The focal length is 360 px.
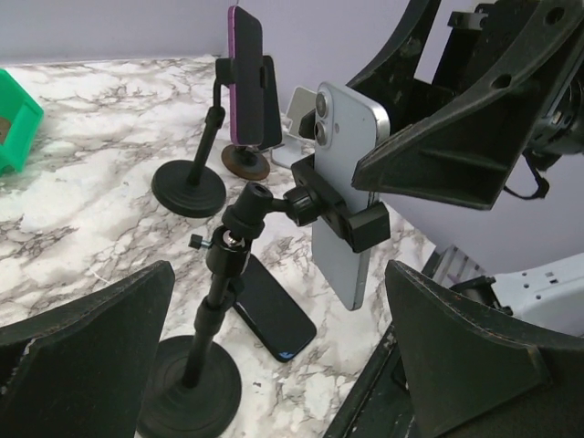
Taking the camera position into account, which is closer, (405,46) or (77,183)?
(405,46)

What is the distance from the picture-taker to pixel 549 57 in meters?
0.15

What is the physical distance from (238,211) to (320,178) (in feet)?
0.18

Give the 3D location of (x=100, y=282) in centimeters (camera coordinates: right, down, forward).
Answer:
(-22.0, 6.7, 40.2)

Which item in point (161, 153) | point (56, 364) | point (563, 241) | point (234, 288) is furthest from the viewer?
point (563, 241)

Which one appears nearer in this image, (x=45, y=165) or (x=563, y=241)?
(x=45, y=165)

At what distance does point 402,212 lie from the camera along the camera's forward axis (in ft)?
2.66

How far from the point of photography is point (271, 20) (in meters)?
0.82

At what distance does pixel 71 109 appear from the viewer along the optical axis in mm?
555

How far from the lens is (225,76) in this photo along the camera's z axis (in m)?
0.38

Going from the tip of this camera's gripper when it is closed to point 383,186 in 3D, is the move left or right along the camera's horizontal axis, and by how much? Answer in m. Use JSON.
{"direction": "right", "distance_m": 0.051}

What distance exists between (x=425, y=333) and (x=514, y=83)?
0.409 ft

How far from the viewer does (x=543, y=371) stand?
0.181 feet

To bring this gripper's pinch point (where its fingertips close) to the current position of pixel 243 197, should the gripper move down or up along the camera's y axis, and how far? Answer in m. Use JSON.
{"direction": "up", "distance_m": 0.035}

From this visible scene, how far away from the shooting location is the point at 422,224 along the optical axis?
80.5cm

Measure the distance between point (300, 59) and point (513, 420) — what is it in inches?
33.78

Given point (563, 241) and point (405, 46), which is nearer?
point (405, 46)

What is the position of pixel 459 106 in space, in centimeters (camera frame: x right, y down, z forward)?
(7.7, -5.5, 16.7)

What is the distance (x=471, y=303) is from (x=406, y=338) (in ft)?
0.11

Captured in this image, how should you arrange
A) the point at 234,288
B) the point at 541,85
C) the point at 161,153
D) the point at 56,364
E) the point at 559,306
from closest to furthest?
the point at 56,364 → the point at 541,85 → the point at 234,288 → the point at 559,306 → the point at 161,153

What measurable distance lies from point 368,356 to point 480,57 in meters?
0.41

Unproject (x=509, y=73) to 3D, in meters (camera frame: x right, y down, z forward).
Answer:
(0.098, -0.069, 0.161)

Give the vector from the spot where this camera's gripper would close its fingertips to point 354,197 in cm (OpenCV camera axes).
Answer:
(4.1, -3.4, 5.6)

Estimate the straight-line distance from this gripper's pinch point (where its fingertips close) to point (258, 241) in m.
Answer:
0.41

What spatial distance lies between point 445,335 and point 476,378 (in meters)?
0.02

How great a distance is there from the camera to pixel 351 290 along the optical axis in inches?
9.36

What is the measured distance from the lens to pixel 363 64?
74.4 centimetres
